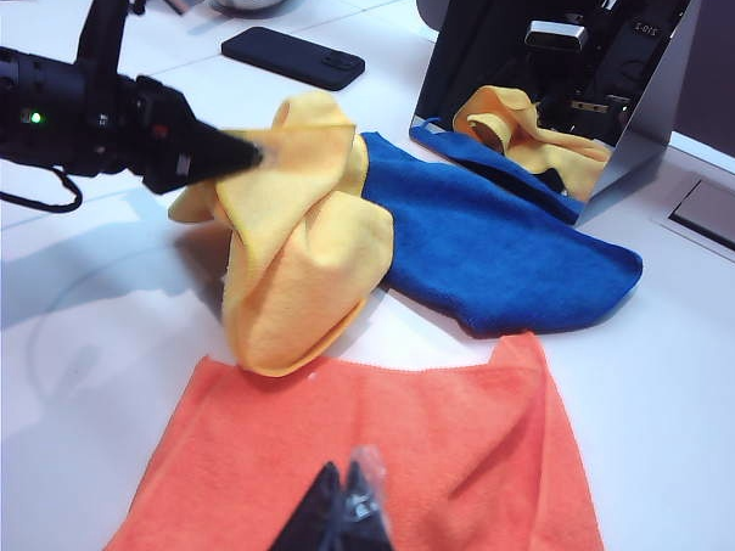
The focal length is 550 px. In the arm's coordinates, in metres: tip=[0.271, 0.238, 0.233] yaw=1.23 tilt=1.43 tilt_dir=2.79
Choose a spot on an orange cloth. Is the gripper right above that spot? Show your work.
Orange cloth: at (329, 423)
Going straight down, the gripper lands: below the picture
Error right in the picture: about -0.012 m
Error up in the picture: about 0.132 m
Picture right, in the arm's axes = (cos(yaw), sin(yaw)) = (cos(1.23), sin(1.23)) = (0.334, 0.942)
Picture up, in the arm's axes = (-sin(yaw), cos(yaw)) = (-0.942, 0.334)
Move = error right * picture right + error up * picture up = -0.012 * (0.334, 0.942) + 0.132 * (-0.942, 0.334) = (-0.128, 0.033) m
Goal = tip + move = (0.271, 0.238) + (-0.128, 0.033) = (0.143, 0.271) m
Distance to move = sqrt((-0.128)^2 + 0.033^2) = 0.132 m
Lined up (within 0.02 m)? 0.132 >= 0.02, so no
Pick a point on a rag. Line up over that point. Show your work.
Rag: at (306, 236)
Going straight down, the gripper lands: below the picture
Error right in the picture: about -0.039 m
Error up in the picture: about 0.220 m
Picture right, in the arm's axes = (cos(yaw), sin(yaw)) = (cos(1.23), sin(1.23)) = (0.334, 0.942)
Picture up, in the arm's axes = (-sin(yaw), cos(yaw)) = (-0.942, 0.334)
Move = error right * picture right + error up * picture up = -0.039 * (0.334, 0.942) + 0.220 * (-0.942, 0.334) = (-0.220, 0.037) m
Goal = tip + move = (0.271, 0.238) + (-0.220, 0.037) = (0.051, 0.275) m
Distance to move = sqrt((-0.220)^2 + 0.037^2) = 0.223 m
Lined up to begin with (within 0.02 m)? 0.223 >= 0.02, so no
